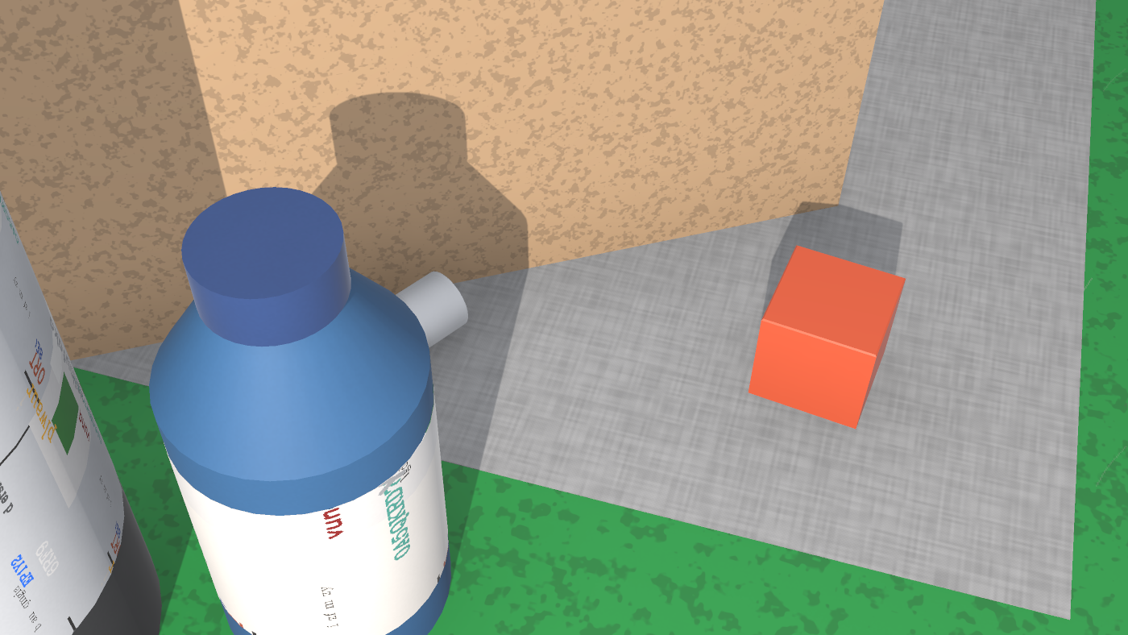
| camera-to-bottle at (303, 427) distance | 25 cm. |
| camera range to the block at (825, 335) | 35 cm. |
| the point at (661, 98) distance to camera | 37 cm. |
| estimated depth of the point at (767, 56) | 37 cm. |
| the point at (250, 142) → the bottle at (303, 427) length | 12 cm. |
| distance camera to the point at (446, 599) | 33 cm. |
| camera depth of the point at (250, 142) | 34 cm. |
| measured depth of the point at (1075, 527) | 35 cm. |
